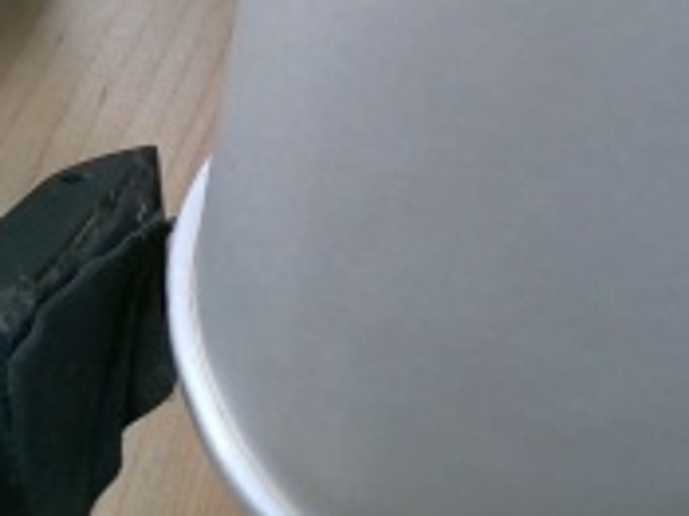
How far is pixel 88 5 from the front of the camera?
20.3cm

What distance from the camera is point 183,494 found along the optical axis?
169 millimetres

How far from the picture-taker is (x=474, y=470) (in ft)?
0.20

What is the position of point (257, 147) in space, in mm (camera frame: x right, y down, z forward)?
(-6, -8, 64)

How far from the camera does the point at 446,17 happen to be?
48mm

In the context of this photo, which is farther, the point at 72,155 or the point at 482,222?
the point at 72,155

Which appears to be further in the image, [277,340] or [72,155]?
[72,155]

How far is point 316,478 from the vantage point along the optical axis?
7.1cm

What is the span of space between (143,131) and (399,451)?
14.5cm

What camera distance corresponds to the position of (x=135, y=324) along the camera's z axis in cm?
8.5

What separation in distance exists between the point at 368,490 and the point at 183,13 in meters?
0.16

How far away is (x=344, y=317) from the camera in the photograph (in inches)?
2.40

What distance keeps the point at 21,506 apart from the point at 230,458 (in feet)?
0.06

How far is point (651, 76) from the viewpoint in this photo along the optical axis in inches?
1.76

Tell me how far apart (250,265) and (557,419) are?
2.6 cm

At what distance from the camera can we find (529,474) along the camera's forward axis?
0.200 feet

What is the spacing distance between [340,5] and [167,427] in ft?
0.44

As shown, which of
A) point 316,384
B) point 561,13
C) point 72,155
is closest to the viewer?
point 561,13

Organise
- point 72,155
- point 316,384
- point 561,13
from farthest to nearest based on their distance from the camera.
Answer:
point 72,155 → point 316,384 → point 561,13

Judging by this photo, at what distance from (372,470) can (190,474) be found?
0.11 metres

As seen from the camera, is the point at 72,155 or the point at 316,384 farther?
the point at 72,155

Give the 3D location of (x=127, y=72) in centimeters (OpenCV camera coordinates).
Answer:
(-4.9, -4.3, 19.8)

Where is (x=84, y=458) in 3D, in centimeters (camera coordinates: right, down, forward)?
(-2.3, 1.8, 8.1)
